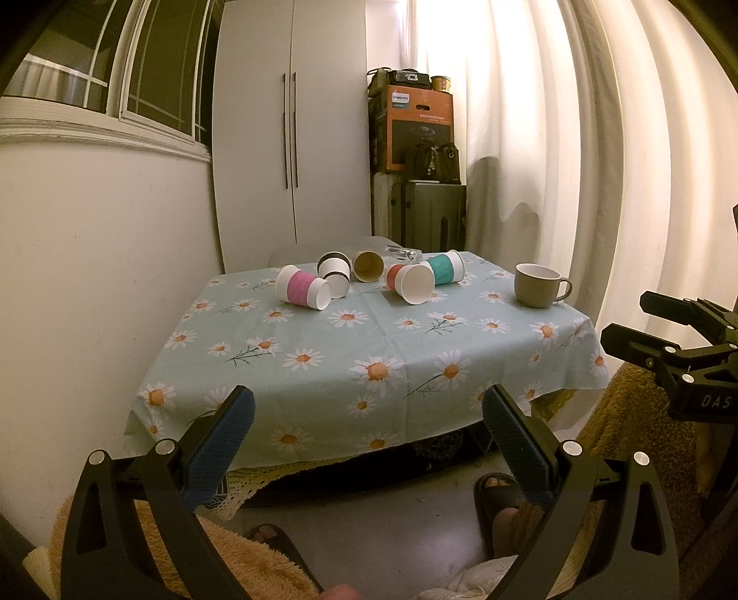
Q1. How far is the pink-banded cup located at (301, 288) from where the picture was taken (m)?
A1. Roughly 0.492 m

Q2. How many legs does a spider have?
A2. A spider has eight legs.

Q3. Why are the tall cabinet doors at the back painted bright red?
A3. The tall cabinet doors are not bright red; they are a pale, whitish colour.

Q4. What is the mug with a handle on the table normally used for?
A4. It is normally used for drinking beverages such as coffee or tea.

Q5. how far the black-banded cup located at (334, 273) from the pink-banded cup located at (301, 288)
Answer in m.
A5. Roughly 0.078 m

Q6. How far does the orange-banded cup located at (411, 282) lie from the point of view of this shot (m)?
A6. Roughly 0.510 m

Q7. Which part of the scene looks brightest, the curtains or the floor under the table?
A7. The curtains look brightest, while the floor under the table is much darker.

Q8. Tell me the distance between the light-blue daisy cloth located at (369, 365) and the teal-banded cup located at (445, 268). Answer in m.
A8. Roughly 0.314 m

